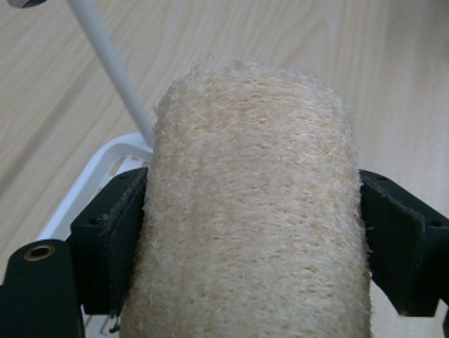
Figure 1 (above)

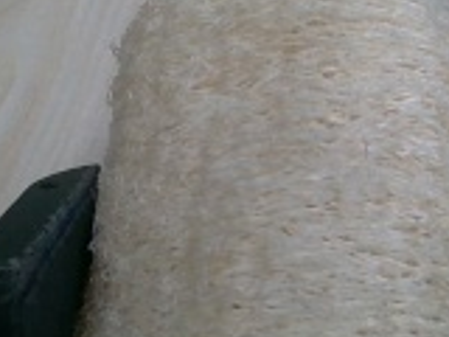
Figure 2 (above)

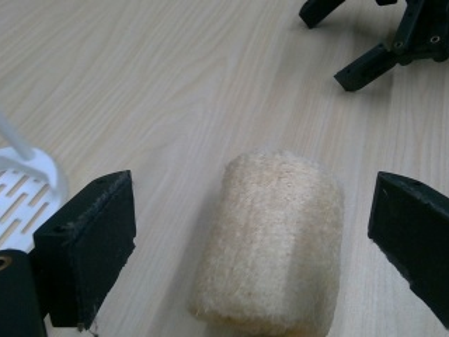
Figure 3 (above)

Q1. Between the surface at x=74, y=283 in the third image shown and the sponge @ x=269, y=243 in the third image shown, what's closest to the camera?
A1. surface at x=74, y=283 in the third image shown

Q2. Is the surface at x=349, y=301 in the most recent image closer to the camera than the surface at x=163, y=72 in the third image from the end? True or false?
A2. True.

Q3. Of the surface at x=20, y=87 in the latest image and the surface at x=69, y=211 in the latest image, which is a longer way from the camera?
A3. surface at x=20, y=87 in the latest image

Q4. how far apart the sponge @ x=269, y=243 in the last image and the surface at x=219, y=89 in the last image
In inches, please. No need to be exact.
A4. 7

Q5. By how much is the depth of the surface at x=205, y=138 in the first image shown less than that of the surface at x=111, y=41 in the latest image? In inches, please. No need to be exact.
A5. 9

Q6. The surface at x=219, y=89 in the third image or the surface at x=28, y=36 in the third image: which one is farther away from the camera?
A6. surface at x=28, y=36 in the third image

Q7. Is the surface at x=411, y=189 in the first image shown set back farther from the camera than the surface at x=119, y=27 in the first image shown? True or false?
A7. False.

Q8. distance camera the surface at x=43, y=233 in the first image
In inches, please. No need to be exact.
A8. 7

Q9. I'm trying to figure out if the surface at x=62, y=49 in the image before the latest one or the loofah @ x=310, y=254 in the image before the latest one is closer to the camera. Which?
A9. loofah @ x=310, y=254 in the image before the latest one

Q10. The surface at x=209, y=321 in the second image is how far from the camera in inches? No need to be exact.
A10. 2

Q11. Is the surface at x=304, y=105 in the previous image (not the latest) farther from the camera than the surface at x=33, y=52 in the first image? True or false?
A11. False.

